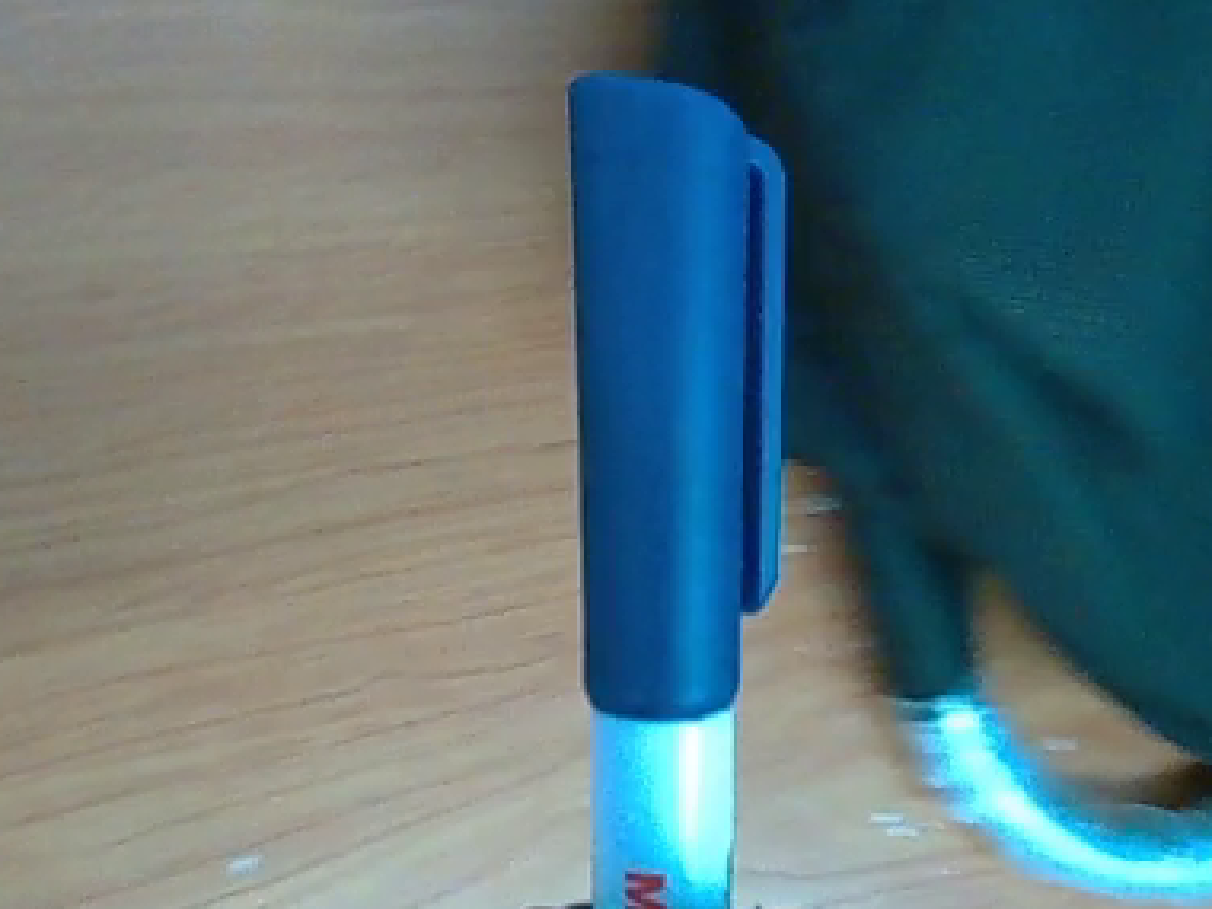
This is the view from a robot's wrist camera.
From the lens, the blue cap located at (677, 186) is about 3.0 in away.
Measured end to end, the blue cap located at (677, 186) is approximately 1.6 in.
